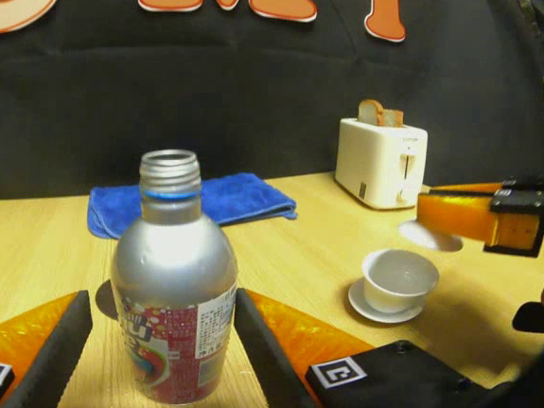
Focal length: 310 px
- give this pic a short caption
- gripper around a silver bottle
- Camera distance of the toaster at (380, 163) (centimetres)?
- about 52.5 centimetres
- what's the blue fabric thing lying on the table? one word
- towel
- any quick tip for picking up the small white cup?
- grip it gently and keep it level
